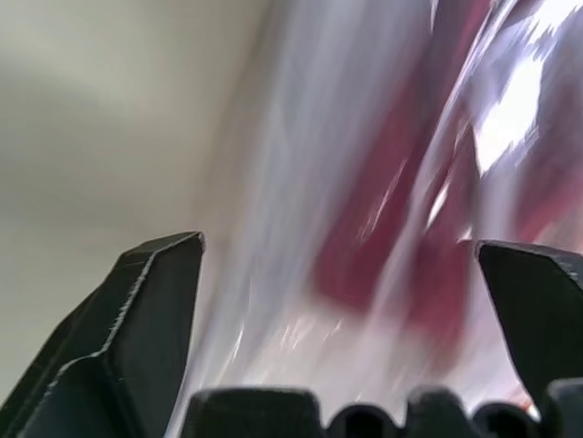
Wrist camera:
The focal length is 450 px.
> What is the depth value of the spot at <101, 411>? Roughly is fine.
Roughly 6 cm.
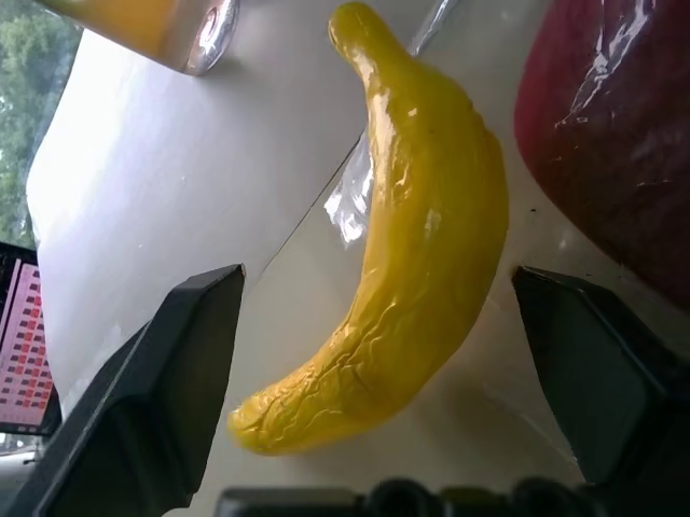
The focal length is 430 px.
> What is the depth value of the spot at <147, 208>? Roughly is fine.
Roughly 29 cm.
